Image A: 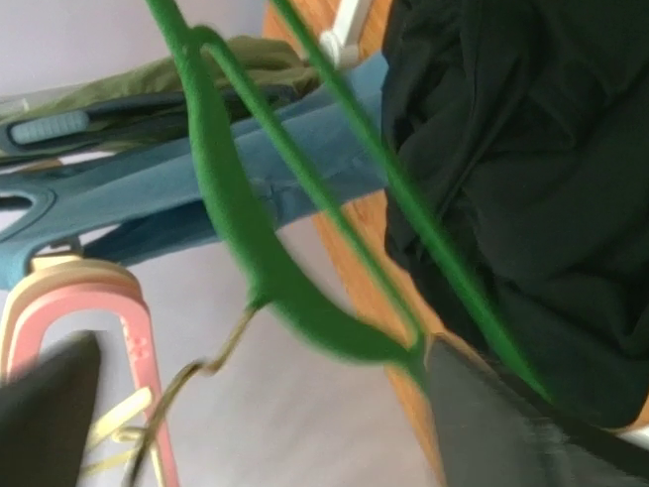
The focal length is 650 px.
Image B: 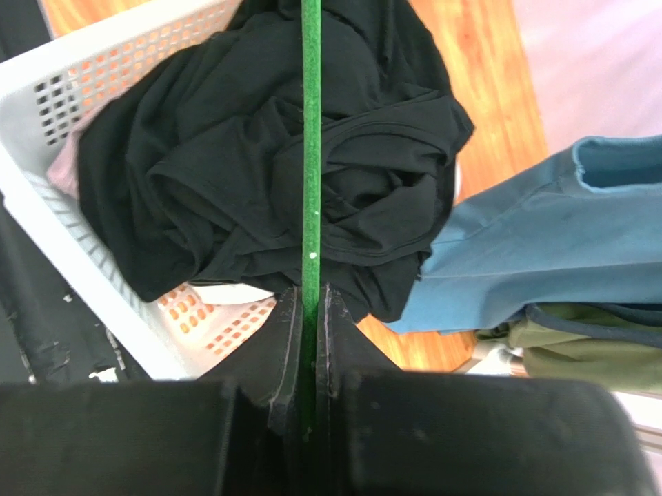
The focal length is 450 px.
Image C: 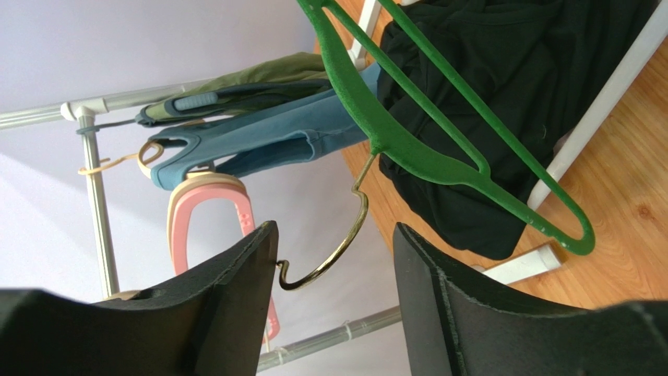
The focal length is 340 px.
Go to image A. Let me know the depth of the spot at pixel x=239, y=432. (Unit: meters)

Estimated at 0.83 m.

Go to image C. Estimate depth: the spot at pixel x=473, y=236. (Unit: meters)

The depth is 0.37 m.

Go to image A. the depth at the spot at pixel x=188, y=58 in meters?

Maybe 0.21 m.

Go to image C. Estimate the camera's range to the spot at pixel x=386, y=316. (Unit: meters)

Maybe 0.52 m.

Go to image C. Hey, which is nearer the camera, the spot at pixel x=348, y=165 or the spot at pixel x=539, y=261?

The spot at pixel x=539, y=261 is closer.

